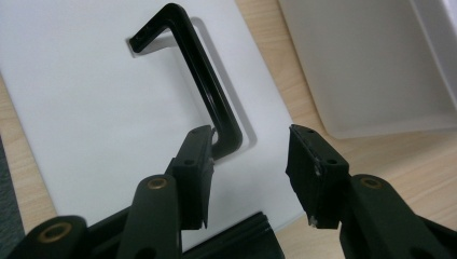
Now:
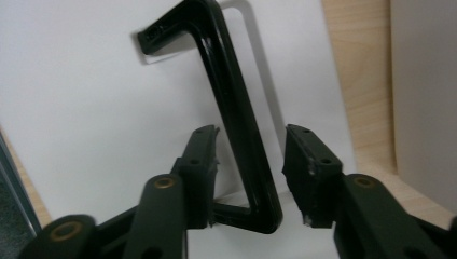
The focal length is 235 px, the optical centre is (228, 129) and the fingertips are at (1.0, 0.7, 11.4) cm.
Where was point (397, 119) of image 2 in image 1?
[314, 95]
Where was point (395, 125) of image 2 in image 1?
[314, 99]
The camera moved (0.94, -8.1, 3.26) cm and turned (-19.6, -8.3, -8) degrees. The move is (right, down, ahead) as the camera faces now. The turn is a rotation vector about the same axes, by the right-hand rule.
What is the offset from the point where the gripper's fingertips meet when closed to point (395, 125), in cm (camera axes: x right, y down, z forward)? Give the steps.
In image 1: (314, 99)
Lens distortion: small
Corrected for the turn = (314, 99) rotated by (19.6, 8.3, 8) degrees = (377, 22)
Disparity in y = 22 - 125 = -103 px
Pixels from centre = 22 - 129 = -107 px
Depth = (focal length * move down - pixels from centre * move ahead) / disparity = (235 * (-8.1) - (-107) * 3.26) / (-103) = (-1903.5 - (-348.82)) / (-103) = -1554.68 / (-103) = 15.1 cm
Right of the camera = (x - centre x) * depth / focal length = (395 - 228) * 15.1 / 235 = 10.7 cm
Down from the camera = (y - centre y) * depth / focal length = (125 - 129) * 15.1 / 235 = -0.3 cm
From the fingertips = (right, down, depth) - fingertips = (10.7, -0.3, 15.1) - (1.0, 0.7, 11.4) = (9.7, -1.0, 3.7) cm
Between the fingers? no
